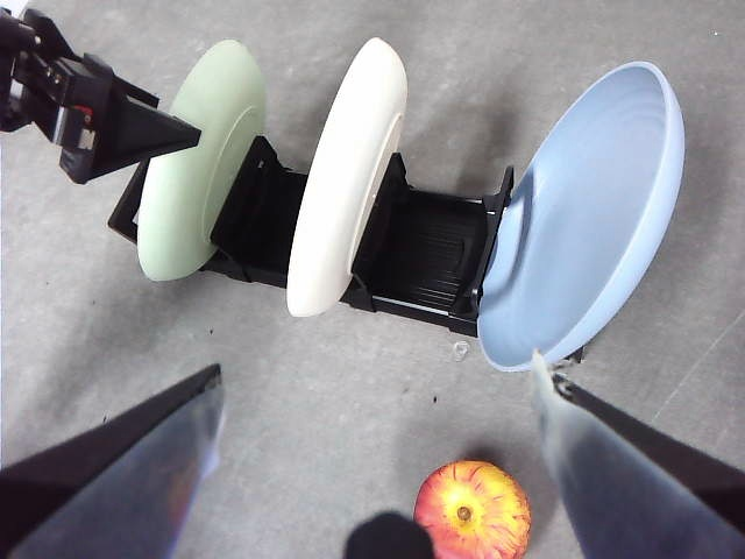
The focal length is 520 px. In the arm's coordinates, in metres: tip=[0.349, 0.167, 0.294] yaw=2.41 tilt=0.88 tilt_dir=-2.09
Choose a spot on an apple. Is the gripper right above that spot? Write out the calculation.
Apple: at (472, 507)
Where the gripper would land: (465, 482)
Gap right in the picture ≈ 0.003 m
Gap up in the picture ≈ -0.014 m
Picture right, in the arm's axes = (cos(yaw), sin(yaw)) = (cos(2.41), sin(2.41)) = (-0.744, 0.668)
Picture up, in the arm's axes = (-sin(yaw), cos(yaw)) = (-0.668, -0.744)
Move = gap right × picture right + gap up × picture up = 0.003 × (-0.744, 0.668) + (-0.014) × (-0.668, -0.744) = (0.007, 0.012) m
New position = tip + move = (0.349, 0.167) + (0.007, 0.012) = (0.356, 0.179) m
Length of the move = √(0.007² + 0.012²) = 0.014 m
Lined up (within 0.02 m)? 0.014 < 0.02, so yes
